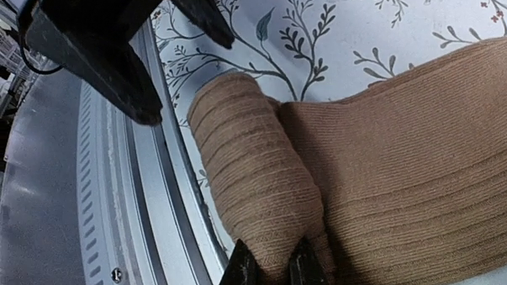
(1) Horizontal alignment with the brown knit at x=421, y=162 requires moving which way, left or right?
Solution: right
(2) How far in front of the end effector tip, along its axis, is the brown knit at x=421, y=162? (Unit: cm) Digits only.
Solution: 0.8
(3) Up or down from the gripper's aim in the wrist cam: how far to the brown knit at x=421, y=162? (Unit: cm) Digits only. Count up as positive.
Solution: +3.1
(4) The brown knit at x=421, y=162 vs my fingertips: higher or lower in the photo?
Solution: higher
